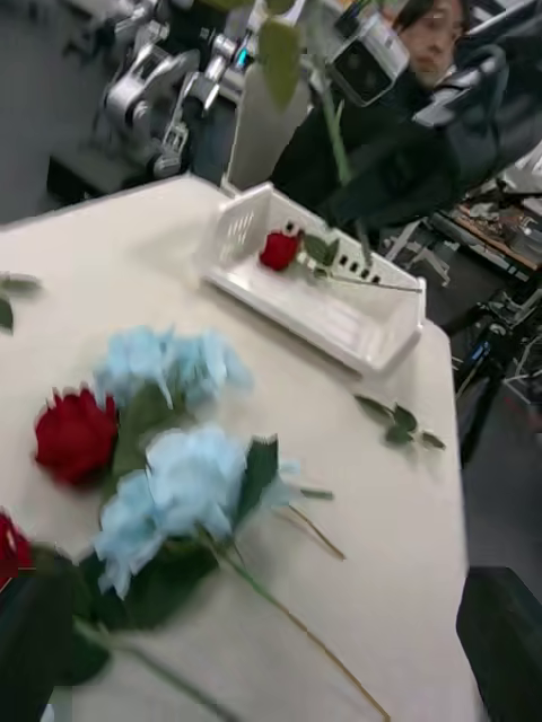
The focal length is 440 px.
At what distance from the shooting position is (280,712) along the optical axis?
32.4 cm

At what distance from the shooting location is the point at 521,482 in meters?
2.130

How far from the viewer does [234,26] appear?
1.866 m

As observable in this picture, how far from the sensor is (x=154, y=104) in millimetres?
1968

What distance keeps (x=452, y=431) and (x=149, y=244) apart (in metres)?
0.589

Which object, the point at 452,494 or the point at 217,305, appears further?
the point at 217,305

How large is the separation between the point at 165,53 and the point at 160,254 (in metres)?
1.714

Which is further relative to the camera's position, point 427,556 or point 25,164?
point 25,164

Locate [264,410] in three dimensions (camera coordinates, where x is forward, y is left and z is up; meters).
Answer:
(0.562, 0.005, -0.062)

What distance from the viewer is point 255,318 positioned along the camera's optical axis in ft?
2.334

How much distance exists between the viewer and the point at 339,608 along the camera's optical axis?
1.331ft

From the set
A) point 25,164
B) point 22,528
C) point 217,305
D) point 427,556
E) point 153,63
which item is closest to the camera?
point 22,528

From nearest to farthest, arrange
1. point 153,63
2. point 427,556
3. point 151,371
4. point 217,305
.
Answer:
point 151,371
point 427,556
point 217,305
point 153,63

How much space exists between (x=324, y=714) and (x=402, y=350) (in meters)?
0.473

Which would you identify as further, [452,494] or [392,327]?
[392,327]

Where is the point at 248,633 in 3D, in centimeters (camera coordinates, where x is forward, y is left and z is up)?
(35.5, 1.6, -22.0)

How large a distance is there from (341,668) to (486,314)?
3.744 feet

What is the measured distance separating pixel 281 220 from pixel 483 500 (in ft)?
5.339

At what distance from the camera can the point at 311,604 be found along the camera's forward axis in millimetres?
397

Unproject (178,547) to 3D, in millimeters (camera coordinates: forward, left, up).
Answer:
(339, 69, -144)

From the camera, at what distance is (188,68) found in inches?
77.09

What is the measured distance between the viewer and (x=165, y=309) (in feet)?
2.044

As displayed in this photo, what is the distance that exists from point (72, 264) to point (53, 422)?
0.319m
